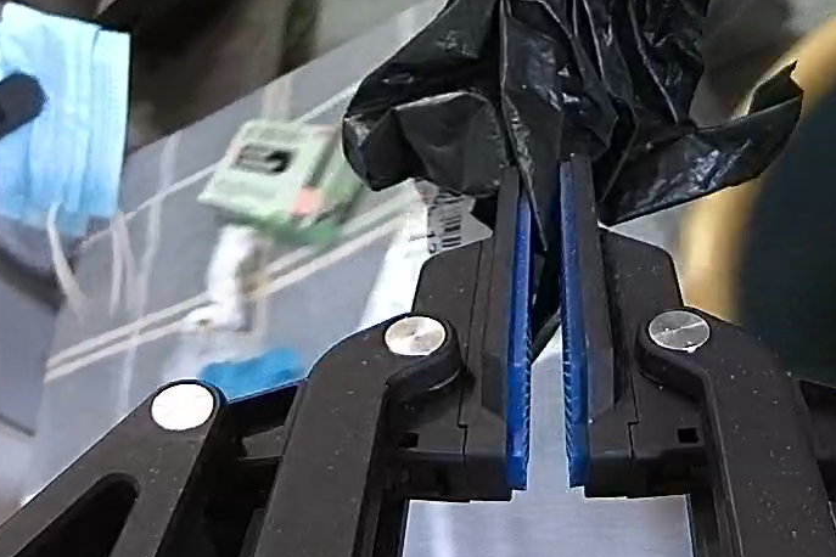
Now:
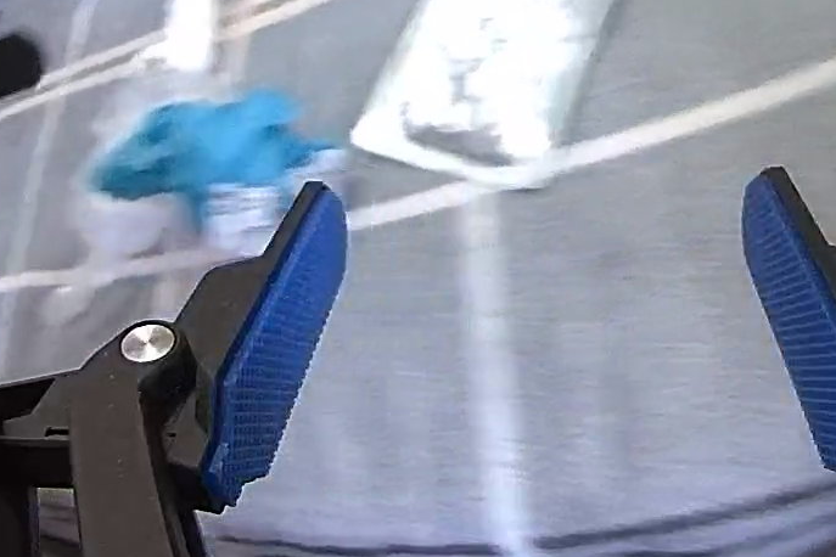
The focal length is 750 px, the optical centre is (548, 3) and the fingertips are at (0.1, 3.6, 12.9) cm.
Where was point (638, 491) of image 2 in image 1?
out of view
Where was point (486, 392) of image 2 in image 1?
[436, 533]
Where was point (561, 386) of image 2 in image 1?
[482, 526]
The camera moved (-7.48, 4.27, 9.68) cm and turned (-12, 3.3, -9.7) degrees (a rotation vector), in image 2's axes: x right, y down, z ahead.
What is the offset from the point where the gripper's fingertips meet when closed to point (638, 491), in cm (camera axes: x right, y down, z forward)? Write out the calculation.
Same point in image 1: out of view, so can't triangulate
Depth ≈ 15.7 cm
Right of the camera ≈ 2.2 cm
Down from the camera ≈ 12.2 cm
Offset = (right, down, depth) − fingertips = (2.2, 12.2, 15.7) − (0.1, 3.6, 12.9) = (2.1, 8.6, 2.8) cm
Is that point where the fingertips would close? no
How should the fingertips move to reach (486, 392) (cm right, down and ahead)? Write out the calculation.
Same point in image 1: (436, 533)
Lens distortion: too large to triangulate
Depth ≈ 18.6 cm
Right of the camera ≈ -1.7 cm
Down from the camera ≈ 10.7 cm
Offset = (right, down, depth) − fingertips = (-1.7, 10.7, 18.6) − (0.1, 3.6, 12.9) = (-1.8, 7.1, 5.7) cm
Is that point where the fingertips would close? no
